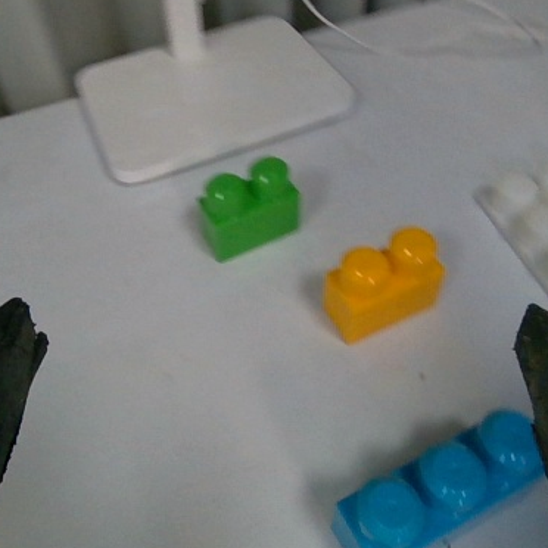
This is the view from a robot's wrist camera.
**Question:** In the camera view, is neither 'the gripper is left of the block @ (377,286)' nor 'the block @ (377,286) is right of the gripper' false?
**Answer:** yes

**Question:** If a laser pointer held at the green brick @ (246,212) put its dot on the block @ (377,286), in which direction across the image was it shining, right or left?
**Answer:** right

